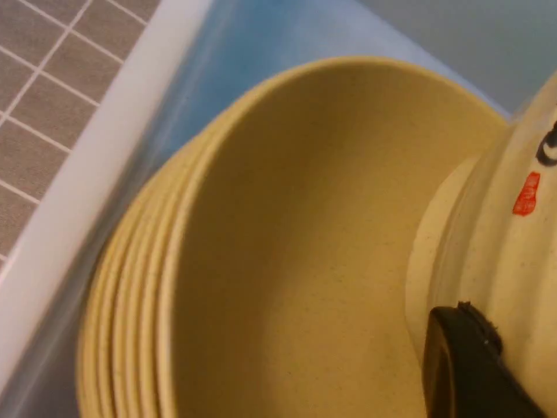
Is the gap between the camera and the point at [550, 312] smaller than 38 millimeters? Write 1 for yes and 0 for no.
0
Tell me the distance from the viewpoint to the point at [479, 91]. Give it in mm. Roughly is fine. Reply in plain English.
About 515 millimeters.
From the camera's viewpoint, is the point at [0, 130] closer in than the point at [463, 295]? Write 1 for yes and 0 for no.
0
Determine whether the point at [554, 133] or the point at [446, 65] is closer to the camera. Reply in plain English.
The point at [554, 133], I think.
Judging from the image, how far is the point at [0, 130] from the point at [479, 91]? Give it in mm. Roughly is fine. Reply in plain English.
approx 419 millimeters
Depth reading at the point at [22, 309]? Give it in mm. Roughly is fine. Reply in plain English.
Looks like 190 millimeters.
